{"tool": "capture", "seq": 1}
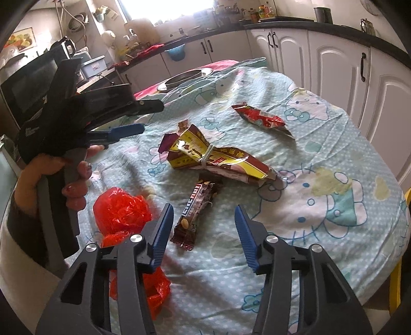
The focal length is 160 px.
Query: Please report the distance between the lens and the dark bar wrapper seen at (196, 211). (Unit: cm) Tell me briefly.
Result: About 14.3 centimetres.
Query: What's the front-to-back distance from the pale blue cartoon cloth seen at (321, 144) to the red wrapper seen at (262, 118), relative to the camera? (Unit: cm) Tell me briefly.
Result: Roughly 4.4 centimetres.
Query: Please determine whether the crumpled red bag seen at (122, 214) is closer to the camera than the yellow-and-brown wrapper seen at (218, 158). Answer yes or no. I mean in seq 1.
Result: Yes.
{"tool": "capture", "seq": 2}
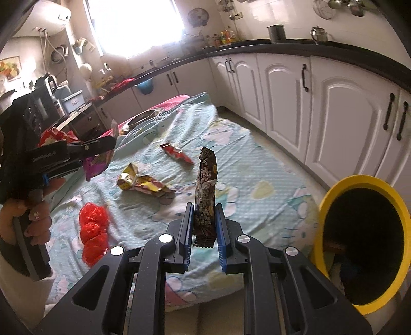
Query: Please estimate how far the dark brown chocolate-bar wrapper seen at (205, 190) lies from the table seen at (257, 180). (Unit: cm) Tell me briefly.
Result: 13.9 centimetres or so.
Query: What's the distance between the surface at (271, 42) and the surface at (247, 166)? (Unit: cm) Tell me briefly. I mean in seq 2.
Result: Around 119.1 centimetres, point to point.
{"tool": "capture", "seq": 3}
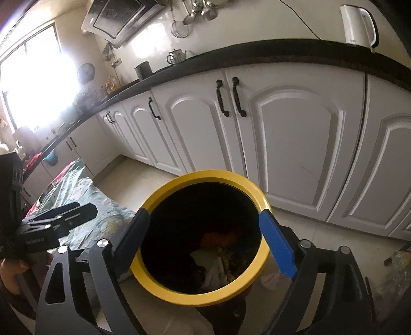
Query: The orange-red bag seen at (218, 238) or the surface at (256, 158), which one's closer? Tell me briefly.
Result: The orange-red bag seen at (218, 238) sits closer.
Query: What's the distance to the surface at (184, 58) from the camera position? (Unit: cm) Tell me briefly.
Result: 91.3 centimetres or so.
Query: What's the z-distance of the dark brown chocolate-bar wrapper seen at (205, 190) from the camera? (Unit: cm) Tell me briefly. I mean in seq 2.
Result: I'd estimate 12.0 centimetres.
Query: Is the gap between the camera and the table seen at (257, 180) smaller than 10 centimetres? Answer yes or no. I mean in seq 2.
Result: No.
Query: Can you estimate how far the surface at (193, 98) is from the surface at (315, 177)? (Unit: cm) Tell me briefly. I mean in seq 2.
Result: I'd say 78.7 centimetres.
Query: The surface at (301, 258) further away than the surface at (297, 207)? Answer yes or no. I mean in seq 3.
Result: No.
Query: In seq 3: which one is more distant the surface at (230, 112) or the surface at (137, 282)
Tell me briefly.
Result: I think the surface at (230, 112).
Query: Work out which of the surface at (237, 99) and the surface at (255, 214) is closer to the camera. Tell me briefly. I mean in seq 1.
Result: The surface at (255, 214) is closer to the camera.
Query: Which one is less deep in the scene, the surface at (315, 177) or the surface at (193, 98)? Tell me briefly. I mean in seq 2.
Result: The closer one is the surface at (193, 98).
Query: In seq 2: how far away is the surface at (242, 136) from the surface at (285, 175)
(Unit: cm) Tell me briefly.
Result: Roughly 13.0 centimetres.
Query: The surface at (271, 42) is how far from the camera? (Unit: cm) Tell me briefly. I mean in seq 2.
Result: Maybe 81.9 centimetres.
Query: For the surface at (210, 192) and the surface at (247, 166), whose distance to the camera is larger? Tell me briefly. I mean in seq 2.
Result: The surface at (247, 166) is further away.
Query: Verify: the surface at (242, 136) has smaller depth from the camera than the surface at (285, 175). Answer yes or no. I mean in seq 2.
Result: No.
